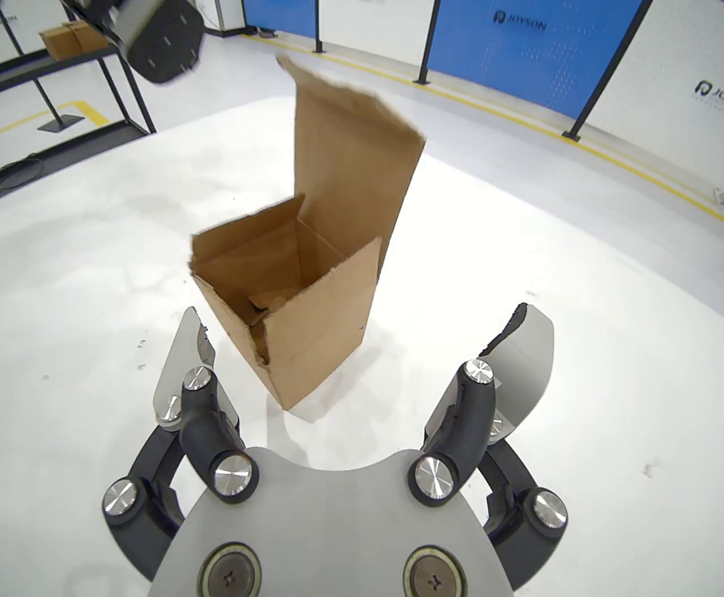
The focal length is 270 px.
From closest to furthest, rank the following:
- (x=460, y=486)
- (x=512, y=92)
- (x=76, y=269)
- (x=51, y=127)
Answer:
(x=460, y=486)
(x=76, y=269)
(x=51, y=127)
(x=512, y=92)

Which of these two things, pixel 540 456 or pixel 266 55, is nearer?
pixel 540 456

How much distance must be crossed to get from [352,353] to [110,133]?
1401 millimetres

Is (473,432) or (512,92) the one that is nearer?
(473,432)

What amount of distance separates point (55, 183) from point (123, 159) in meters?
0.09

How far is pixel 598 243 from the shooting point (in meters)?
0.31

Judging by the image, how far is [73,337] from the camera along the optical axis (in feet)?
0.71

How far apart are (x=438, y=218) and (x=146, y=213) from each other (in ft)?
1.12

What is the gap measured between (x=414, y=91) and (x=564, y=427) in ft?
9.03

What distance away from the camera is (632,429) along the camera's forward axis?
18.8 cm

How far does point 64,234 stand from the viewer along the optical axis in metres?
0.29

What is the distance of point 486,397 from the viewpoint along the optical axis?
7.5 centimetres

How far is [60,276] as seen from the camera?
0.25 metres

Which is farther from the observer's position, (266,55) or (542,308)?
(266,55)

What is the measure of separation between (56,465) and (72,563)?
0.200 ft

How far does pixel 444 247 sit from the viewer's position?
0.30 metres

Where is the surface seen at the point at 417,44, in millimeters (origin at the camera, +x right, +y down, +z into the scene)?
(616, -2124, 2243)

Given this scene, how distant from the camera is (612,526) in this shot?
0.499ft

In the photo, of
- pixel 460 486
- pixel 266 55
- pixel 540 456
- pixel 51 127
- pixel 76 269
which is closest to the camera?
pixel 460 486

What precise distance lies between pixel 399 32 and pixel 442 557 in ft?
10.60

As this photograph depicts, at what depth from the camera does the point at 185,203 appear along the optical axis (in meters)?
0.32

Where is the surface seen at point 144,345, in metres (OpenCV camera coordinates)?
(-0.163, 0.045, 0.217)

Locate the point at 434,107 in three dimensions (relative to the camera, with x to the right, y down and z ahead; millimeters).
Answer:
(681, -1426, 2072)
